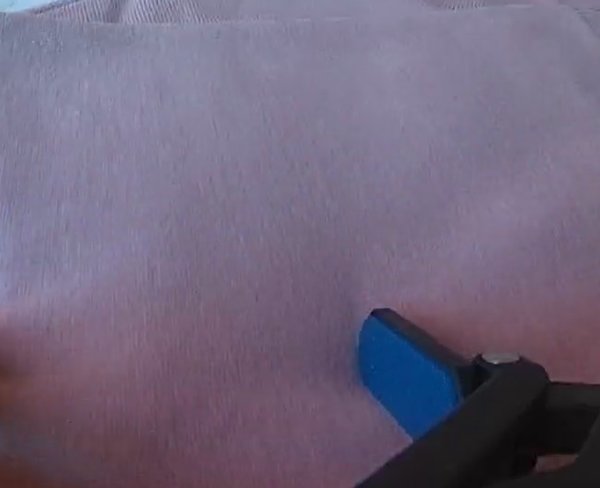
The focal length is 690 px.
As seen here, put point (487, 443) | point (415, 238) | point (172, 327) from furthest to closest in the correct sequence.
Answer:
1. point (415, 238)
2. point (172, 327)
3. point (487, 443)

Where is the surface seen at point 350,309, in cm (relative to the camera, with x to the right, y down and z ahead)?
(1.2, 1.5, 15.9)

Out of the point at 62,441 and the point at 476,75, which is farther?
the point at 476,75

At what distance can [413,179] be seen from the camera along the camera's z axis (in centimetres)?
19.3

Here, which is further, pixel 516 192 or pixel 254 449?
pixel 516 192

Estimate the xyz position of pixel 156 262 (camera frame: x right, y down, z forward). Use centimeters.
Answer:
(-3.4, 0.5, 15.9)

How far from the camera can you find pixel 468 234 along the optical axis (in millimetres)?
181

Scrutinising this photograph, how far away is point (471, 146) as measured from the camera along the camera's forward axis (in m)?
0.207

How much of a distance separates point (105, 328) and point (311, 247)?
0.179 feet

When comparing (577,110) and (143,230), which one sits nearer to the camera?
(143,230)

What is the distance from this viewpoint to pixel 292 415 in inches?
5.44

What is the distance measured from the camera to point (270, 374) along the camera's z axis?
14.4cm

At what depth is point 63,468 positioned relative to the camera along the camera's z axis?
0.396ft

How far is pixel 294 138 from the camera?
0.650ft

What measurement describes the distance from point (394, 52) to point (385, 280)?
0.104m

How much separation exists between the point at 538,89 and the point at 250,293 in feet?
0.453

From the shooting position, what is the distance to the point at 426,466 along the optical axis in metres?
0.078

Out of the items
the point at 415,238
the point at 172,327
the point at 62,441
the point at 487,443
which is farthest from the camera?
the point at 415,238

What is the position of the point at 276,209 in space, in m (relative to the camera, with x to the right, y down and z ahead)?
(-0.006, -0.009, 0.178)

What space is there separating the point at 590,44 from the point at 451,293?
15.4 cm

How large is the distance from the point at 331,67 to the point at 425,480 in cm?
17.3

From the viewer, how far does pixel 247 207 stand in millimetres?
176

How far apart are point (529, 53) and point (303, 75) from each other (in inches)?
3.60
